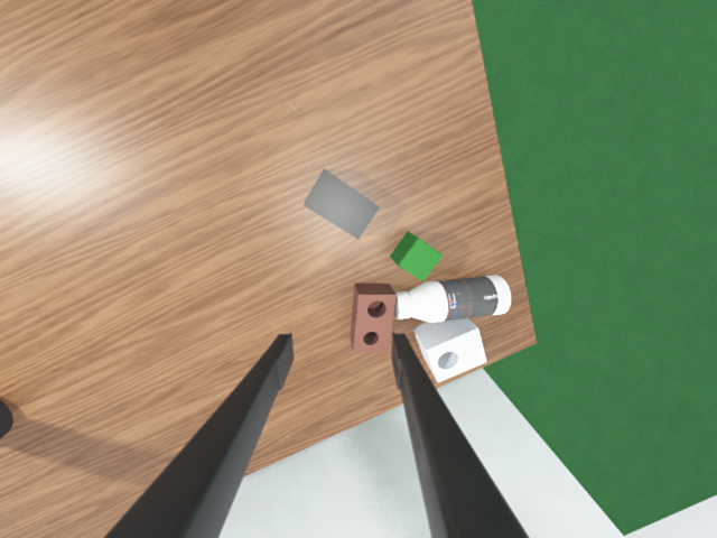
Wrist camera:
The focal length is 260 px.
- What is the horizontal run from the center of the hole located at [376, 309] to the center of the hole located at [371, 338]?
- 37 mm
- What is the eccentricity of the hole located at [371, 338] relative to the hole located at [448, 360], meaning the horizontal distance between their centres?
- 94 mm
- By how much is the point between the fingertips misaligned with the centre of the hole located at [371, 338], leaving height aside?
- 94 mm
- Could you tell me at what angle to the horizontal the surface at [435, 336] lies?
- 90 degrees
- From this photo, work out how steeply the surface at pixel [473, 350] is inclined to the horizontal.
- 0 degrees
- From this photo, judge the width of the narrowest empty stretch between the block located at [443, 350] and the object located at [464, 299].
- 5 mm
